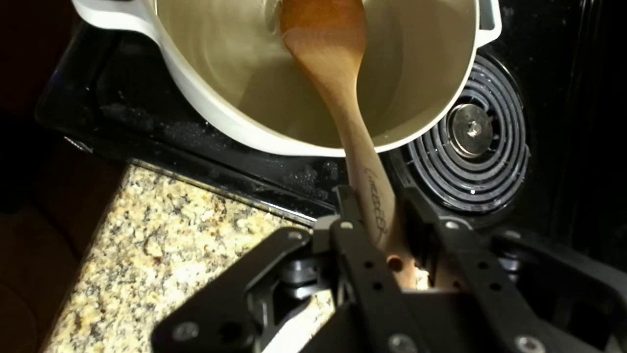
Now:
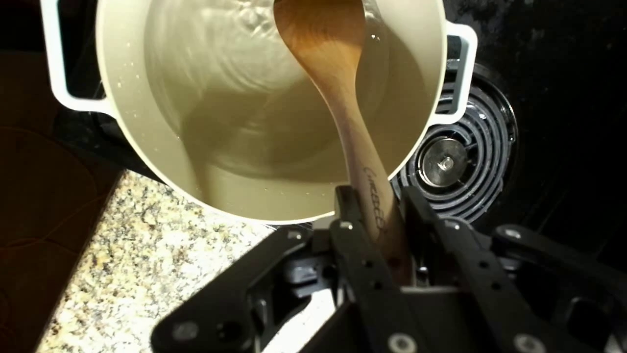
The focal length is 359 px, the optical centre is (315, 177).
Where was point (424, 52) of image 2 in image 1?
out of view
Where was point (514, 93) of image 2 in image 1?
[508, 62]
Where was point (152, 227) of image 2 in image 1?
[157, 261]
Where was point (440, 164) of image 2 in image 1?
[469, 130]
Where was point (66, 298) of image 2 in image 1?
out of view
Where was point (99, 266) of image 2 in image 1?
[84, 331]
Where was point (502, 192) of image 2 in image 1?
[531, 158]
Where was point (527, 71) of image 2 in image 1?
[512, 43]
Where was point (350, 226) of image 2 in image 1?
on the gripper
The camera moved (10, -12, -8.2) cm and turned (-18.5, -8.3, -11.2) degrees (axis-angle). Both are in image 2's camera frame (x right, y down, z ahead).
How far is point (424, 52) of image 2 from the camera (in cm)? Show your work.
Match in image 1: out of view, so can't triangulate
Estimated depth ≈ 29.8 cm
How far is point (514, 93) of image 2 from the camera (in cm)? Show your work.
Match in image 1: (508, 62)
Lens distortion: small
With the camera's turn undone = (508, 62) rotated by (18.5, 8.3, 11.2) degrees = (662, -47)
Shift in x = 662 − 514 = 148 px
Pixels from centre = 662 − 315 = 347 px
Depth = (focal length × move right − pixels from centre × move ahead) / shift = (359 × 10 − 347 × (-8.2)) / 148 = (3590 − (-2845.4)) / 148 = 6435.4 / 148 = 43.5 cm
